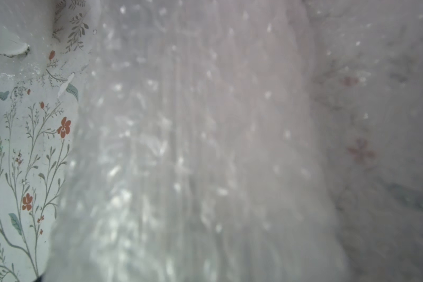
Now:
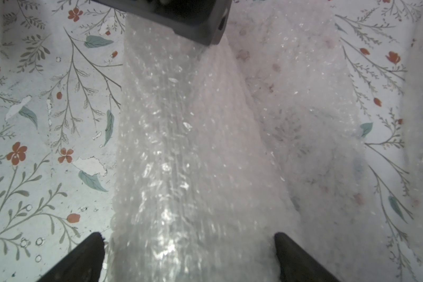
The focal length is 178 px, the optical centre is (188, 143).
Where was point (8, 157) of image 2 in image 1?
[58, 131]
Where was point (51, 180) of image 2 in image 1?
[87, 151]
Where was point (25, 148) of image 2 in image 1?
[69, 122]
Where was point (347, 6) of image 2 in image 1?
out of view
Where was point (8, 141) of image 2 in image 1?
[59, 116]
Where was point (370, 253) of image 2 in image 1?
out of view
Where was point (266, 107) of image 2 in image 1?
[371, 26]
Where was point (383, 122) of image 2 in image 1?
out of view
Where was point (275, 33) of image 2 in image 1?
out of view
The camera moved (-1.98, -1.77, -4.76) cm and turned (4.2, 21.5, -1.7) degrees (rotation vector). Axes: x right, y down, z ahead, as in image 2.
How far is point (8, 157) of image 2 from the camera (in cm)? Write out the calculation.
Match in image 1: (58, 131)
Lens distortion: small
With the camera's turn undone = (58, 131) rotated by (-4.2, -21.5, 1.7) degrees = (-91, 134)
Parallax in x = -91 - 8 = -99 px
Pixels from centre = -91 - 188 = -279 px
Depth = (focal length * move right - pixels from centre * move ahead) / parallax = (178 * (-1.98) - (-279) * (-4.76)) / (-99) = (-352.44 - 1328.04) / (-99) = -1680.48 / (-99) = 17.0 cm
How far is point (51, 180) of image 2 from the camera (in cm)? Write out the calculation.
Match in image 1: (87, 151)
Lens distortion: small
With the camera's turn undone = (87, 151) rotated by (-4.2, -21.5, 1.7) degrees = (-34, 165)
Parallax in x = -34 - 51 = -85 px
Pixels from centre = -34 - 188 = -222 px
Depth = (focal length * move right - pixels from centre * move ahead) / parallax = (178 * (-1.98) - (-222) * (-4.76)) / (-85) = (-352.44 - 1056.72) / (-85) = -1409.16 / (-85) = 16.6 cm
